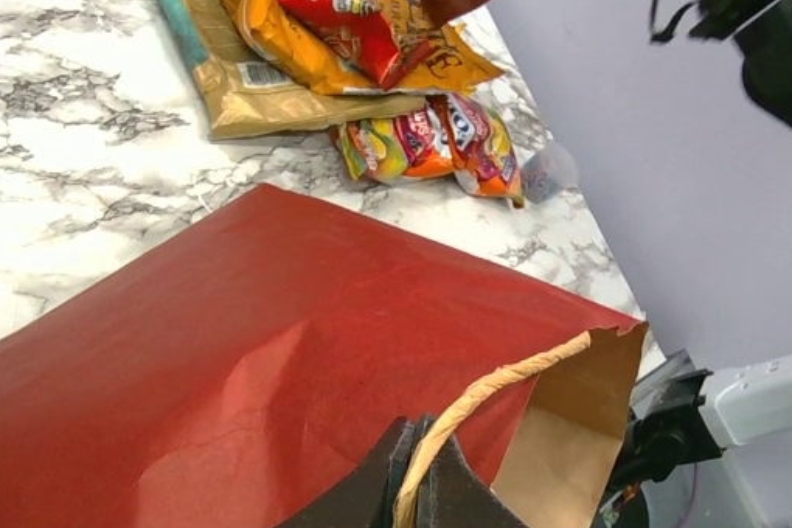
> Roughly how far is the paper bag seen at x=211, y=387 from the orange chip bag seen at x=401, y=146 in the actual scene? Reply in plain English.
distance from the paper bag seen at x=211, y=387 to the orange chip bag seen at x=401, y=146 is roughly 43.7 centimeters
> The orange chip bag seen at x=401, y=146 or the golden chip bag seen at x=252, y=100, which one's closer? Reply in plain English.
In the depth comparison of the golden chip bag seen at x=252, y=100 and the orange chip bag seen at x=401, y=146, the closer one is the golden chip bag.
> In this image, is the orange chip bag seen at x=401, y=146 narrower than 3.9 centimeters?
No.
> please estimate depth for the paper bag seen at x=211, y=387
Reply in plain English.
By my estimate, the paper bag seen at x=211, y=387 is 20.3 centimeters from the camera.
